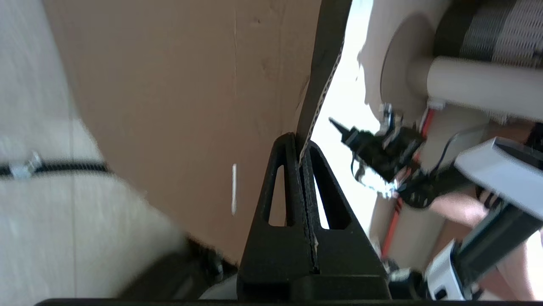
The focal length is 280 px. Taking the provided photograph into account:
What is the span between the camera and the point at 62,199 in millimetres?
535

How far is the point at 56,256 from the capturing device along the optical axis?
1.839 ft

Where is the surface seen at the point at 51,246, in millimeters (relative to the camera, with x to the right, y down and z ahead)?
(-444, 179, 549)

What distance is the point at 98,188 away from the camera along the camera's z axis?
571mm

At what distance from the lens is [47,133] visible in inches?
18.50

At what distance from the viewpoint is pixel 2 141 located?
0.450 m

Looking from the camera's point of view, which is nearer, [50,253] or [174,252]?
[50,253]

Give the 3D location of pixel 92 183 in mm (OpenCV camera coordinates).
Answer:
(-368, 53, 560)

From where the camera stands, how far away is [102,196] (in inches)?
22.91

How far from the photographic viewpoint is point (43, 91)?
16.96 inches

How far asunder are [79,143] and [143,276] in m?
0.386

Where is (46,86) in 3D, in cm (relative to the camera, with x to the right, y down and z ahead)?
(-35.6, -11.3, 43.0)

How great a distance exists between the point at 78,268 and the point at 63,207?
0.155m

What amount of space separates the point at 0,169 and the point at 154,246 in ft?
1.164

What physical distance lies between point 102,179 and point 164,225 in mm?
201

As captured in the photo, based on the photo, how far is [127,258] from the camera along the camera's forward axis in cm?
66.3

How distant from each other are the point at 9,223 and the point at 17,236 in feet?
0.105

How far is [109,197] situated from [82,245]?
11.6cm

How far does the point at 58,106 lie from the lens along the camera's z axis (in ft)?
1.492
